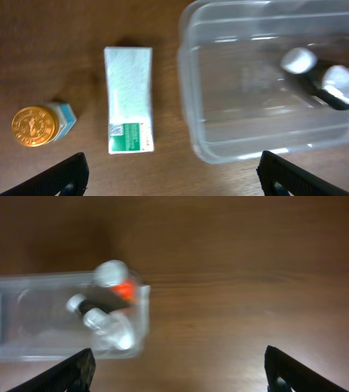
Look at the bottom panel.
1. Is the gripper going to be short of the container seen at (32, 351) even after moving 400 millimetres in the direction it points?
Nope.
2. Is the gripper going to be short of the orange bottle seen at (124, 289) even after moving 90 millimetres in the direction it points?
Yep.
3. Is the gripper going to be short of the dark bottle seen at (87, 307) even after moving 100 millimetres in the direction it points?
Yep.
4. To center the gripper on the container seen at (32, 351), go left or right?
left
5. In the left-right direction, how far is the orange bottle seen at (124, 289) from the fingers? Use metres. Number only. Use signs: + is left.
+0.071
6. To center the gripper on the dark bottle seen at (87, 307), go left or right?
left
